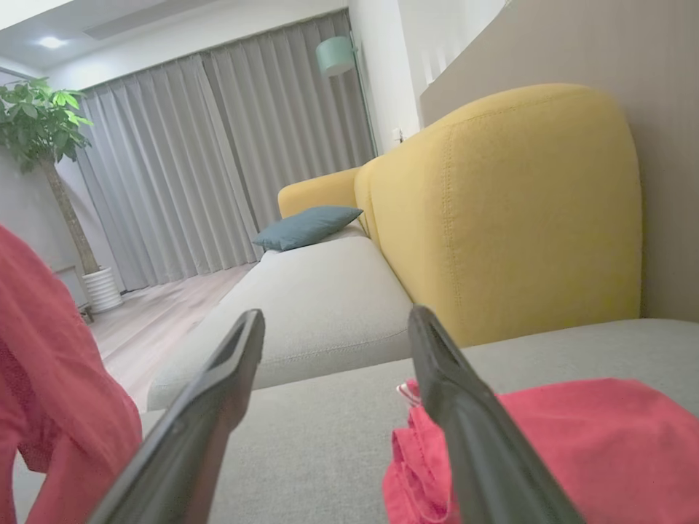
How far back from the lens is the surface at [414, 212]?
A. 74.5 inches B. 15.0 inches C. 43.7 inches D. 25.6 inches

D.

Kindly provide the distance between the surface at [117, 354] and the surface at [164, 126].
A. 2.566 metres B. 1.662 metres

A.

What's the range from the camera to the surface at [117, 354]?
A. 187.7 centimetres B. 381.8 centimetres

A.

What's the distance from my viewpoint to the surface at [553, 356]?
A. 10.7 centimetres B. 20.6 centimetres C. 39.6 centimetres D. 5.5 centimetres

C.

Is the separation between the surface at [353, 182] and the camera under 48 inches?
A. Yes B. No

B.

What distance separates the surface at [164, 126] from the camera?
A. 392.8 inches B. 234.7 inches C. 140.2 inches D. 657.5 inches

C.

